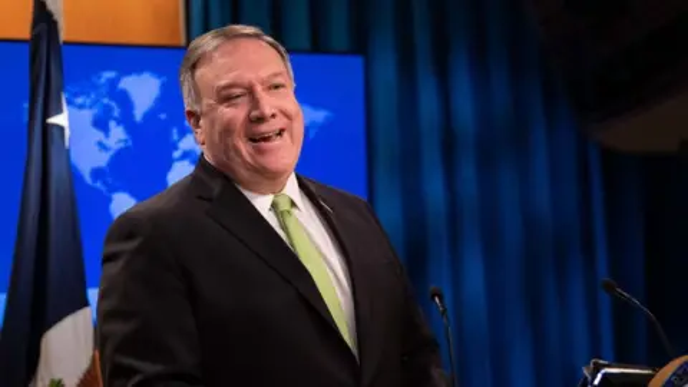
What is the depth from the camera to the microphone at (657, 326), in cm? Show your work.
Edge pixels: (604, 279), (676, 354)
Real size across the view ≈ 36.1 cm
Apparent size = √((676 - 604)² + (354 - 279)²) = 104 px
Focal length ≈ 820 px
Distance = focal length · real size / apparent size = 820 · 36.1 / 104 = 284.6 cm
